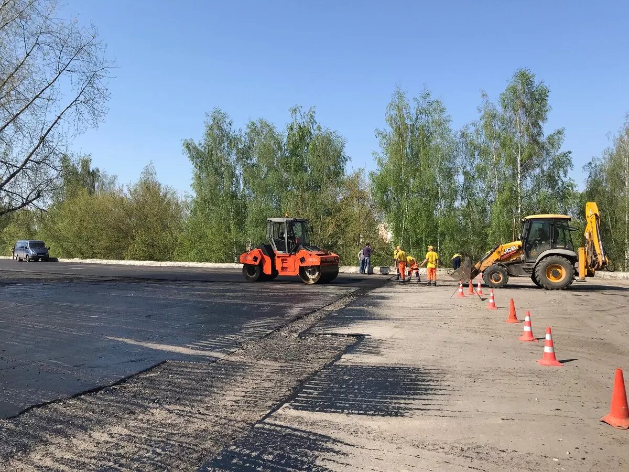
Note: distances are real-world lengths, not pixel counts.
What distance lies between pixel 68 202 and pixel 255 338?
46216 mm

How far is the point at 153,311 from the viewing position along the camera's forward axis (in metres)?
11.7

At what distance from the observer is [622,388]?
4.32 metres

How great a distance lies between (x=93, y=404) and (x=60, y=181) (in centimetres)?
1744

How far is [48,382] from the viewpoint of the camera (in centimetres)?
571

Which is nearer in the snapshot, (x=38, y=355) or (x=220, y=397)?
(x=220, y=397)

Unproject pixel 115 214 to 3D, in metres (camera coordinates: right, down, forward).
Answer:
(-19.42, -2.07, 47.03)

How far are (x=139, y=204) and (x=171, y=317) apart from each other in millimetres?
38288

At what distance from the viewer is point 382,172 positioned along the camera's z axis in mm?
36781

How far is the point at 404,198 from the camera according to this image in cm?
3628

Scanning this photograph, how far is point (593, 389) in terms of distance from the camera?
5500mm

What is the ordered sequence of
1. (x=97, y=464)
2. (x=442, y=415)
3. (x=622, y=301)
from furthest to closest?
1. (x=622, y=301)
2. (x=442, y=415)
3. (x=97, y=464)

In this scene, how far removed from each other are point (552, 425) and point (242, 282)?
1661cm

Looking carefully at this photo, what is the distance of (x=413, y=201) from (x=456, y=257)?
46.0ft

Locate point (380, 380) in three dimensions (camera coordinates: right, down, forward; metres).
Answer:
(0.79, 1.73, 5.79)

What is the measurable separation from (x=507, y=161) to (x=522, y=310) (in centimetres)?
2525

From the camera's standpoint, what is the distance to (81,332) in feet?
29.3

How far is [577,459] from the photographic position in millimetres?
3646

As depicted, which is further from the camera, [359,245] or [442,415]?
[359,245]

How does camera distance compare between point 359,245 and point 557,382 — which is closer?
point 557,382

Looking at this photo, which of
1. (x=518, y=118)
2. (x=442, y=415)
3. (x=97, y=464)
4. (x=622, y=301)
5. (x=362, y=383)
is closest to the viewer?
(x=97, y=464)

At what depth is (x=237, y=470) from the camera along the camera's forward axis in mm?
3406

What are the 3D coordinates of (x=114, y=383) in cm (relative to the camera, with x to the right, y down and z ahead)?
(-237, 174, 572)
